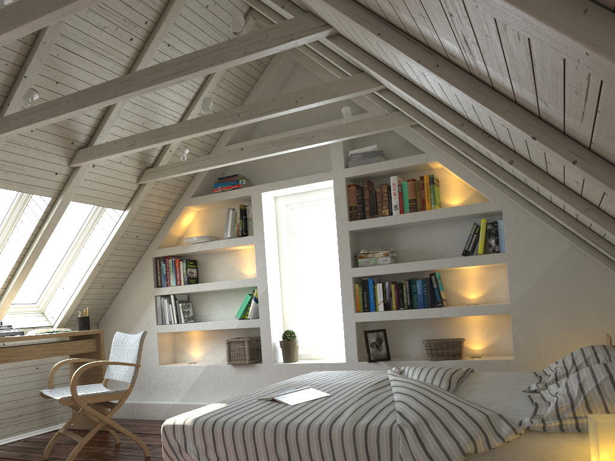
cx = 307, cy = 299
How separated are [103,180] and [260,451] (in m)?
2.56

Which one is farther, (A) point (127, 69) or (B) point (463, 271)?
(B) point (463, 271)

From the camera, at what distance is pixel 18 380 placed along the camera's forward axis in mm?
4121

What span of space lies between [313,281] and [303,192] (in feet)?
2.33

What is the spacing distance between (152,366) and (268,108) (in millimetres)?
2676

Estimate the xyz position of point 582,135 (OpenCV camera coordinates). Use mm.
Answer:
(538, -320, 1033)

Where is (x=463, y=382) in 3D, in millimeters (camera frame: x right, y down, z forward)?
(762, 409, 2584)

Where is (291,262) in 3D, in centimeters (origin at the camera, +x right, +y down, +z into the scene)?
(-13, -30, 430)

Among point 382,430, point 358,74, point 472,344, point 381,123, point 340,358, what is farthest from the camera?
point 340,358

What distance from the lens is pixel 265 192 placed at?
409 centimetres

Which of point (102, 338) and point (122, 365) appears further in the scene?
point (102, 338)

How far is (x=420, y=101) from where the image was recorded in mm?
1844

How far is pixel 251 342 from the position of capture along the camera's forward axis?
4.18 metres

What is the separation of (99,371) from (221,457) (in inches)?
101

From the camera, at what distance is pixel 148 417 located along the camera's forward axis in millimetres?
4515

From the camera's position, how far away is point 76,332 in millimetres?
3984

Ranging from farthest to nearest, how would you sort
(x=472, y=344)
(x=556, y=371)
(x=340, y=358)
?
(x=340, y=358), (x=472, y=344), (x=556, y=371)

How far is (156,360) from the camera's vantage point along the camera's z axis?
15.0 ft

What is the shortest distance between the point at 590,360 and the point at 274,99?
194cm

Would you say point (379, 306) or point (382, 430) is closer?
point (382, 430)

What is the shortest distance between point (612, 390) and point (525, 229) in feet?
6.13

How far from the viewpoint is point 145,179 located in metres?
3.89

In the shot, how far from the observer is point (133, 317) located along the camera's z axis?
4.67 meters
